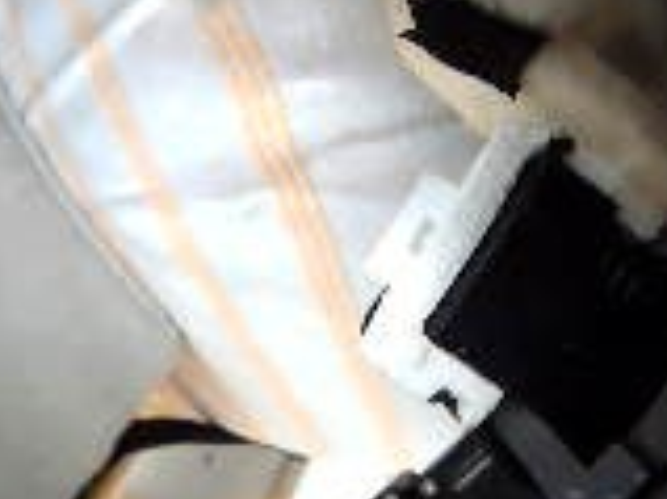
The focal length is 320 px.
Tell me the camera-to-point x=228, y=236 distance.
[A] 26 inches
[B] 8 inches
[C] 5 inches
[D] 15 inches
C
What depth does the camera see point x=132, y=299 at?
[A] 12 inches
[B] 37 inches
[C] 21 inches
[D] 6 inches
D
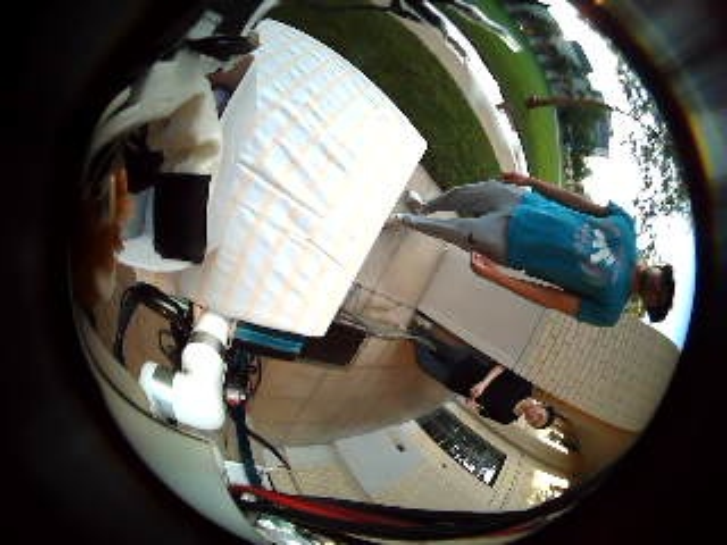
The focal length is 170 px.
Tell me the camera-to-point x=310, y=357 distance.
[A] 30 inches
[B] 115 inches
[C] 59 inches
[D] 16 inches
A
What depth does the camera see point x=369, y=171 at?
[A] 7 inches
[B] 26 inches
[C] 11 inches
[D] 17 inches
D
